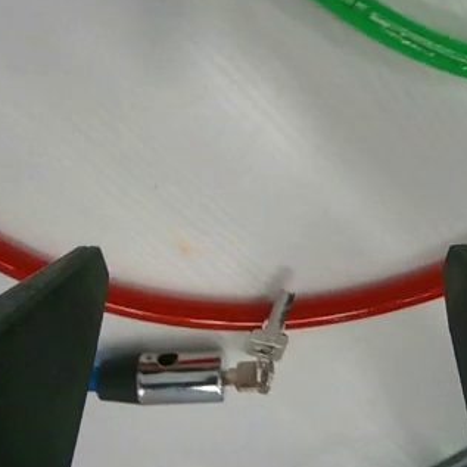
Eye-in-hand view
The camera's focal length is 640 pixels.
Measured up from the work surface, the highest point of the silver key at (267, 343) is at 2.3 cm.
